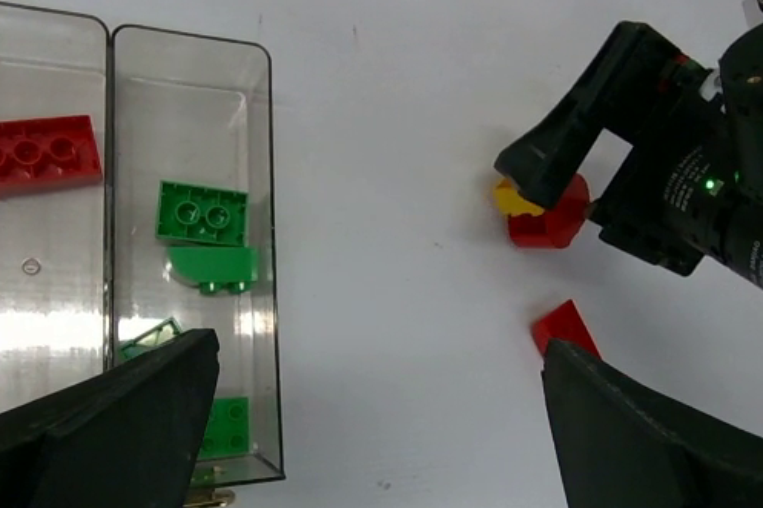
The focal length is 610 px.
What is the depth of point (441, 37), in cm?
43.5
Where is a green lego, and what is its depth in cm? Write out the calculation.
Pixel: (197, 214)
Opposite edges: (159, 209), (244, 219)
Size in the image = √((244 - 159)² + (219 - 209)²) = 86 px
Real size ≈ 4.6 cm
Depth = focal length × real size / size in the image = 610 × 4.6 / 86 = 32.6 cm
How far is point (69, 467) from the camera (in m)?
0.086
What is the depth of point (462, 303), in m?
0.416
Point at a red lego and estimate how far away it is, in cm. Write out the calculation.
Pixel: (43, 154)
Opposite edges: (21, 119), (28, 193)
Size in the image = √((28 - 21)² + (193 - 119)²) = 74 px
Real size ≈ 3.7 cm
Depth = focal length × real size / size in the image = 610 × 3.7 / 74 = 30.5 cm
